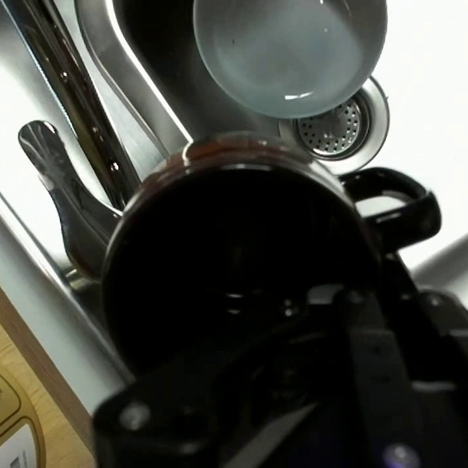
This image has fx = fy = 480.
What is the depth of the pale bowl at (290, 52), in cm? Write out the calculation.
True size ≈ 16.7 cm
Edges: (201, 59), (378, 59)
Size in the image = 378 - 201 = 177 px
Depth = focal length * true size / size in the image = 480 * 16.7 / 177 = 45.3 cm
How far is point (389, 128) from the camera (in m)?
0.503
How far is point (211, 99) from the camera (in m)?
0.496
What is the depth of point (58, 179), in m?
0.267
